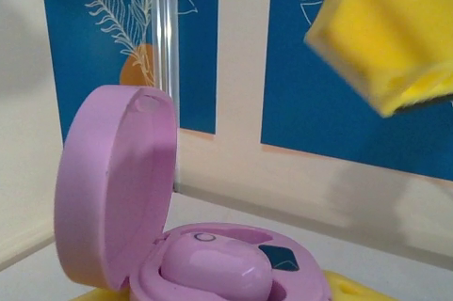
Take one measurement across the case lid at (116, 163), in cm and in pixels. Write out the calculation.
Real size ≈ 3.4 cm
Edge pixels: (99, 287), (128, 87)
Size in the image = √((128 − 99)² + (287 − 87)²) = 202 px
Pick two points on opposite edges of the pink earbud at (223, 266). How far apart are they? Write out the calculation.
Real size ≈ 2.2 cm
Edge pixels: (166, 249), (272, 282)
Size in the image = √((272 − 166)² + (282 − 249)²) = 111 px
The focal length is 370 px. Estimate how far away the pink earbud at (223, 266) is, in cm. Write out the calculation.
Depth = focal length × real size / size in the image = 370 × 2.2 / 111 = 7.3 cm
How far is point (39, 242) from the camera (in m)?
0.639
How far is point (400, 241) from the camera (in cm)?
69.1
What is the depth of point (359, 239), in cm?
72.7
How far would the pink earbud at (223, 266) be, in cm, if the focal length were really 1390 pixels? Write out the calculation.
Depth = focal length × real size / size in the image = 1390 × 2.2 / 111 = 27.5 cm
